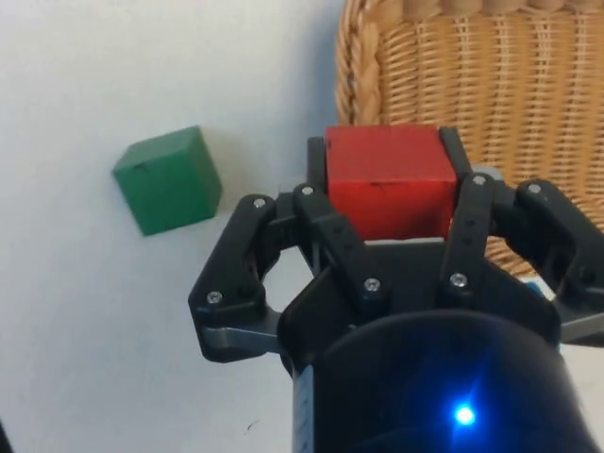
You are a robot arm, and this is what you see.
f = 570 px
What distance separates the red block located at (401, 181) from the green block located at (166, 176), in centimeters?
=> 20.6 cm
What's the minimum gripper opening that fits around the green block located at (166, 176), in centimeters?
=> 6.4 cm
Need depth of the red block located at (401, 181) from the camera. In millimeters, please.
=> 186 mm
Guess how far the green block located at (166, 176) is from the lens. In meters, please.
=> 0.355 m
